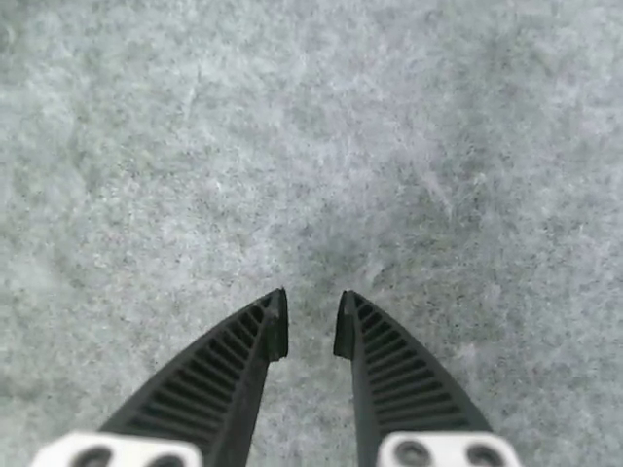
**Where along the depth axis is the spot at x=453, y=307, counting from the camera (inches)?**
The depth is 6.0 inches.

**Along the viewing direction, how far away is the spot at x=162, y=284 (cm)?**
About 15.4 centimetres from the camera.

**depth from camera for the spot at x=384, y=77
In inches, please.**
6.4 inches, roughly.

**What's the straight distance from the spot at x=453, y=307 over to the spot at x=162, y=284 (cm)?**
The distance is about 10.2 centimetres.

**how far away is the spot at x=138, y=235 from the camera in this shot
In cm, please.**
15.7 centimetres.

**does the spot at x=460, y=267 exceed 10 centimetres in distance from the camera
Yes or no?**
Yes

